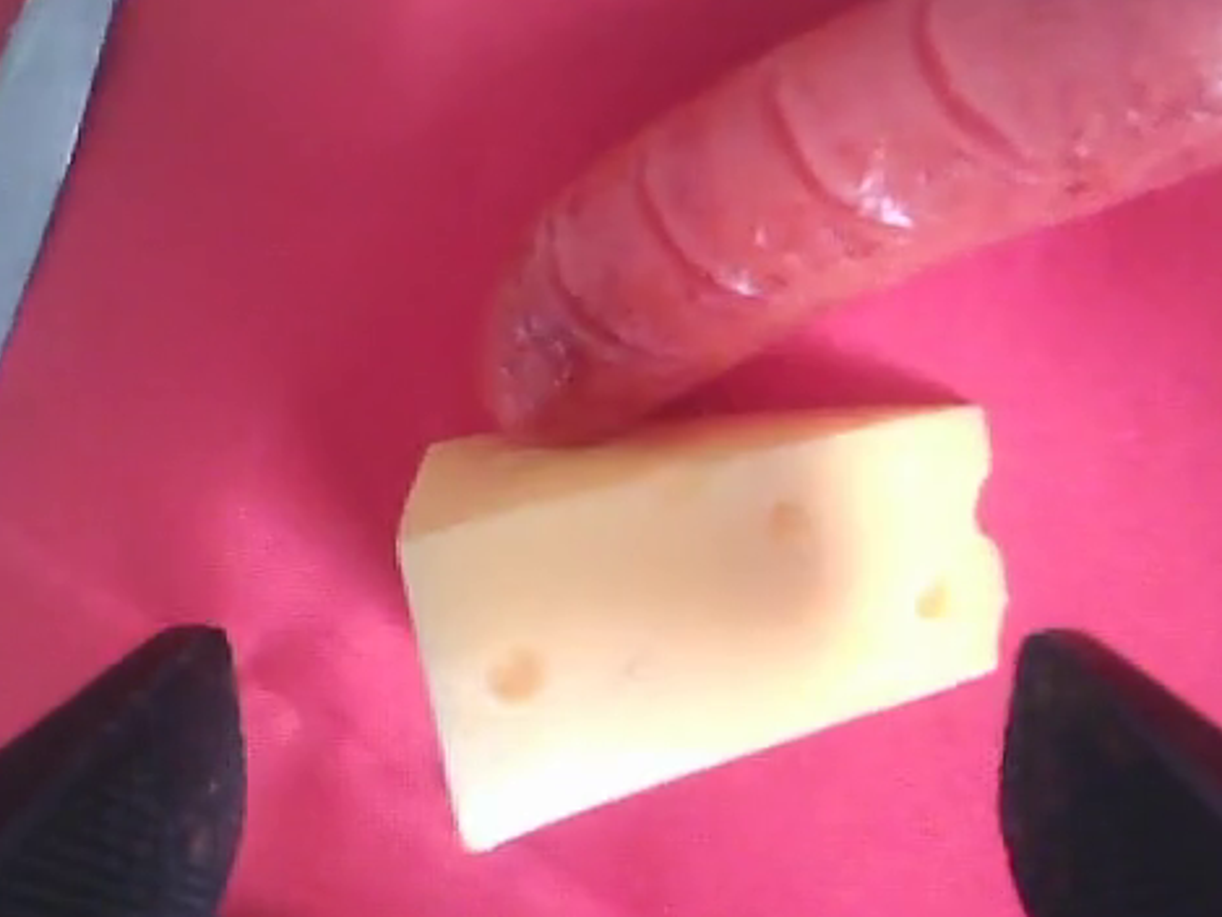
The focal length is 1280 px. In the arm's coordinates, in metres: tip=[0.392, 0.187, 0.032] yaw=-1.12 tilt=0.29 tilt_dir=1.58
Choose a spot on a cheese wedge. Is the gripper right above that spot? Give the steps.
Cheese wedge: pixel (704, 610)
Spot straight below the gripper: (663, 665)
Offset right in the picture ≈ 0.003 m
Offset up in the picture ≈ 0.004 m
Picture right, in the arm's axes = (cos(yaw), sin(yaw)) = (cos(-1.12), sin(-1.12)) = (0.436, -0.900)
Picture up, in the arm's axes = (-sin(yaw), cos(yaw)) = (0.900, 0.436)
Move = offset right × picture right + offset up × picture up = 0.003 × (0.436, -0.900) + 0.004 × (0.900, 0.436) = (0.005, -0.001) m
Goal = tip + move = (0.392, 0.187) + (0.005, -0.001) = (0.397, 0.186) m
Length of the move = √(0.005² + (-0.001)²) = 0.005 m
Lined up (within 0.02 m)? 0.005 < 0.02, so yes
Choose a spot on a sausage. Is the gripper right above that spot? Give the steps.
Sausage: pixel (934, 141)
Spot straight below the gripper: (663, 665)
Offset right in the picture ≈ 0.023 m
Offset up in the picture ≈ 0.054 m
Picture right, in the arm's axes = (cos(yaw), sin(yaw)) = (cos(-1.12), sin(-1.12)) = (0.436, -0.900)
Picture up, in the arm's axes = (-sin(yaw), cos(yaw)) = (0.900, 0.436)
Move = offset right × picture right + offset up × picture up = 0.023 × (0.436, -0.900) + 0.054 × (0.900, 0.436) = (0.059, 0.003) m
Goal = tip + move = (0.392, 0.187) + (0.059, 0.003) = (0.451, 0.190) m
Length of the move = √(0.059² + 0.003²) = 0.059 m
Lined up (within 0.02 m)? 0.059 ≥ 0.02, so no
